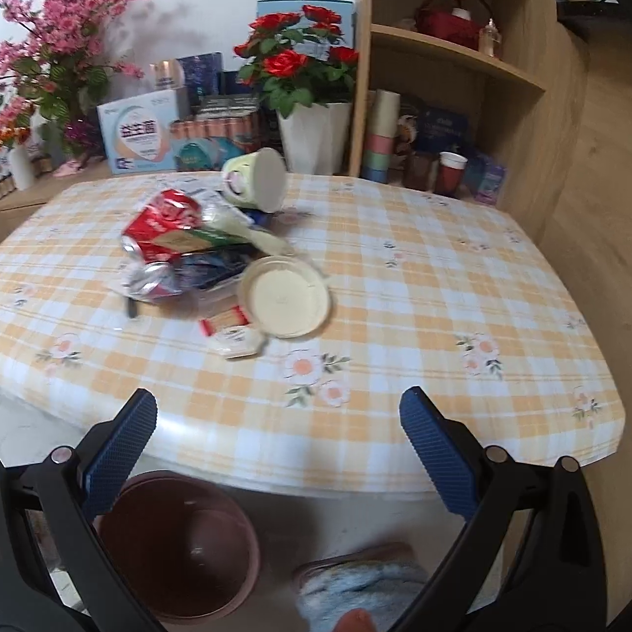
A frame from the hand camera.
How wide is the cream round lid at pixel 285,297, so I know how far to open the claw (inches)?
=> 3.9
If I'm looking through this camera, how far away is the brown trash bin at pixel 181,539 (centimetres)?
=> 49.1
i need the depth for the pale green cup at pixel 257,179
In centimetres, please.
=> 34.5
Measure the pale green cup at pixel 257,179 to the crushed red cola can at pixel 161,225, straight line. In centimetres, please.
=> 13.1
